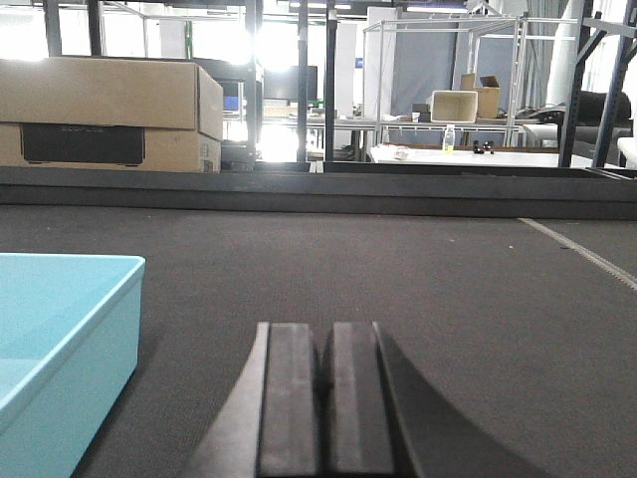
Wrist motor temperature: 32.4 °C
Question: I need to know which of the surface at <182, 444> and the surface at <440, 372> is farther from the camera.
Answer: The surface at <440, 372>

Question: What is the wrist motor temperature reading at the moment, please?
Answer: It is 32.4 °C.

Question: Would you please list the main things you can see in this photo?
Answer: I can see a gripper, a dark flat surface, a light blue object, cardboard boxes, metal frames, a white table and a clear bottle.

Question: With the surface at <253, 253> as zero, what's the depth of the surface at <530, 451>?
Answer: Approximately -390 mm

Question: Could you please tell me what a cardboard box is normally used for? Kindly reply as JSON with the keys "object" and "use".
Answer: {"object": "cardboard box", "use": "packing, storing or shipping items"}

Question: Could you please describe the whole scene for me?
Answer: The camera looks across a dark, flat surface, with the dark gripper fingers at the bottom centre and a light blue object at the left edge. Behind the surface's raised dark edge are cardboard boxes, metal frames and a white table. Bright light comes through the windows in the background.

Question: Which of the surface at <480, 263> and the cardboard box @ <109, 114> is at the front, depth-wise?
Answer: The surface at <480, 263>

